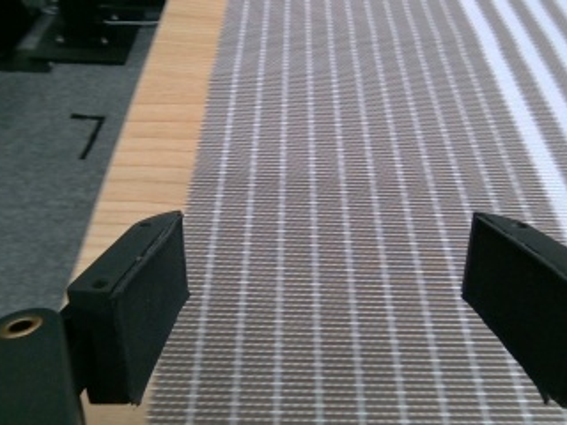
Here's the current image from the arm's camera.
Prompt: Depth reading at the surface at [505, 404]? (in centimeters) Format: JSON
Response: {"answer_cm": 11.7}

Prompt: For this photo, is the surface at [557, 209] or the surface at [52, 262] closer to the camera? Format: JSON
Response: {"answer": "surface at [557, 209]"}

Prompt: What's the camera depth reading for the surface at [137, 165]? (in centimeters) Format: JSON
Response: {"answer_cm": 16.6}

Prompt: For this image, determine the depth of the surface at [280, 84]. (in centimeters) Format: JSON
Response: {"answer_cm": 19.7}

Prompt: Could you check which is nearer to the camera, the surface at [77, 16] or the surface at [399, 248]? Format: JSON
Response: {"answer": "surface at [399, 248]"}

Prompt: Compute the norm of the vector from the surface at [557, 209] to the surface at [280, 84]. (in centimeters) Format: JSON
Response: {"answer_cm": 13.9}

